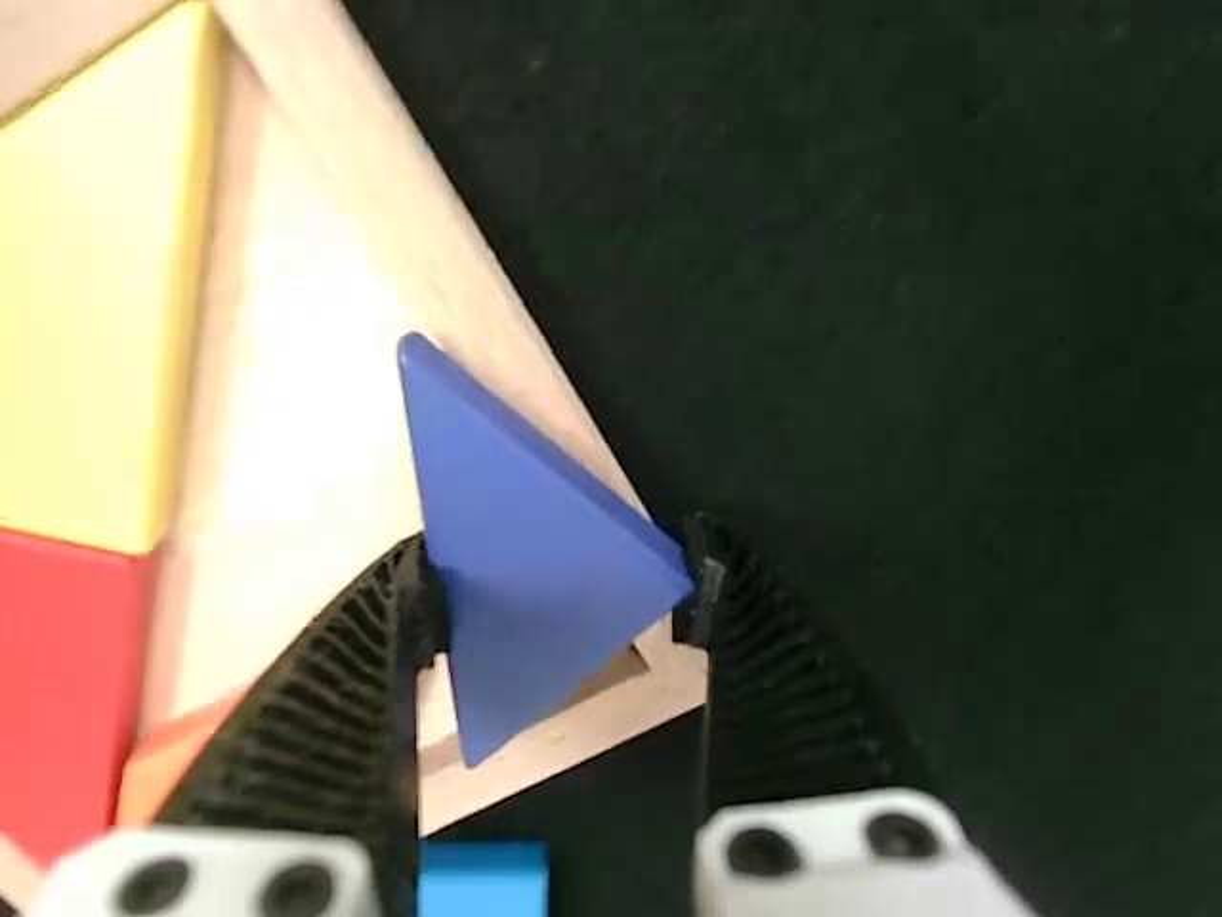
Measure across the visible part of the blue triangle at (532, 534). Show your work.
True size ~ 3.0 cm
Endpoints: (429, 552), (644, 516)
Apparent size = sqrt((644 - 429)**2 + (552 - 516)**2) = 218 px
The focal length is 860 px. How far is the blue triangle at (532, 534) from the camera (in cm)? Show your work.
Depth = focal length * true size / apparent size = 860 * 3.0 / 218 = 11.8 cm
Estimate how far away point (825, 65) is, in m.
0.106
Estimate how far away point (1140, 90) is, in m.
0.110
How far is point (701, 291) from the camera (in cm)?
11.6
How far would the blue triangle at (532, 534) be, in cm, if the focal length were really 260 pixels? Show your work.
Depth = focal length * true size / apparent size = 260 * 3.0 / 218 = 3.6 cm
